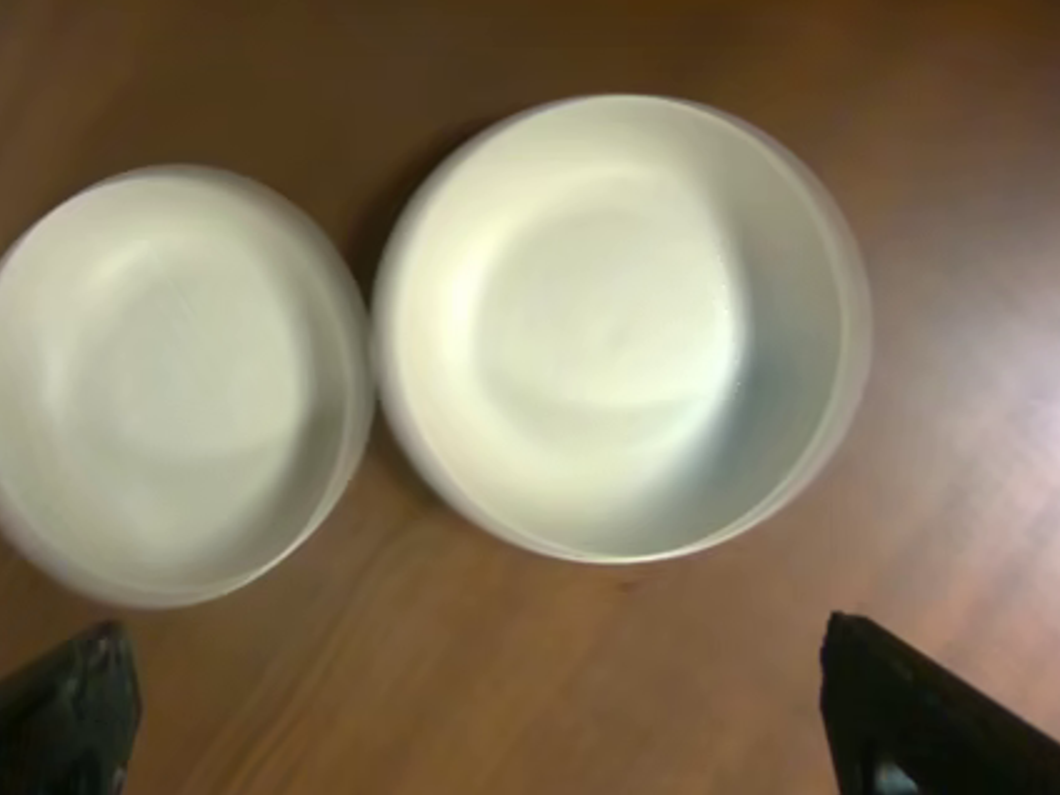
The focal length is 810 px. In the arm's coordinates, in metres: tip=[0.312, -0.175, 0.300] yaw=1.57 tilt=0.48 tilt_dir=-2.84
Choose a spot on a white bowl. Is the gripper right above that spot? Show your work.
White bowl: at (621, 306)
Where the gripper would land: (559, 454)
Offset right in the image ~ 0.029 m
Offset up in the image ~ 0.072 m
Image right, in the arm's axes = (cos(yaw), sin(yaw)) = (cos(1.57), sin(1.57)) = (0.001, 1.000)
Image up, in the arm's axes = (-sin(yaw), cos(yaw)) = (-1.000, 0.001)
Move = offset right * image right + offset up * image up = 0.029 * (0.001, 1.000) + 0.072 * (-1.000, 0.001) = (-0.072, 0.029) m
Goal = tip + move = (0.312, -0.175) + (-0.072, 0.029) = (0.240, -0.146) m
Length of the move = sqrt((-0.072)**2 + 0.029**2) = 0.078 m
Lined up (within 0.02 m)? 0.078 >= 0.02, so no
